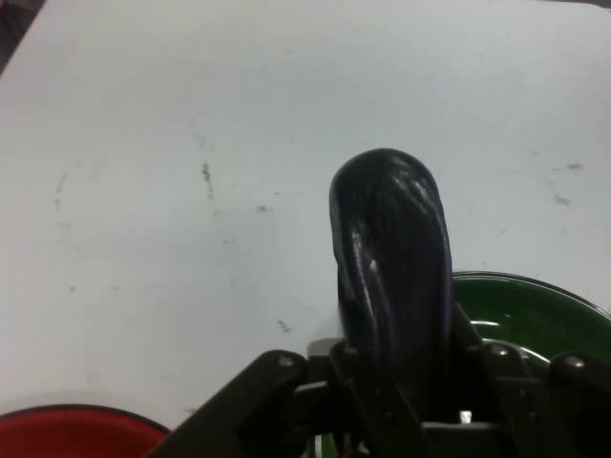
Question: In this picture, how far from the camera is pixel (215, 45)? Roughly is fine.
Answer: about 56 cm

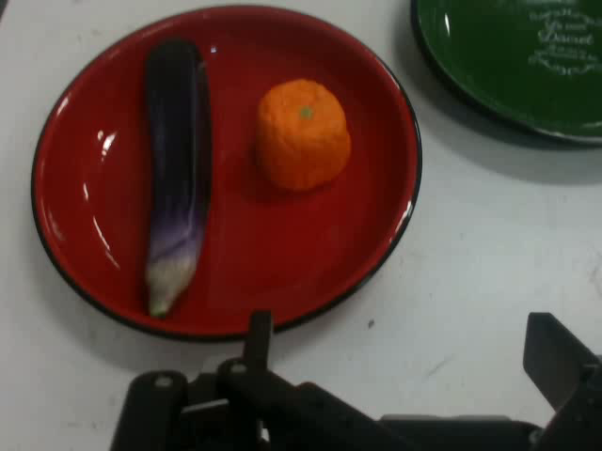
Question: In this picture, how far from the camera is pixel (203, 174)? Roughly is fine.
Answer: about 36 cm

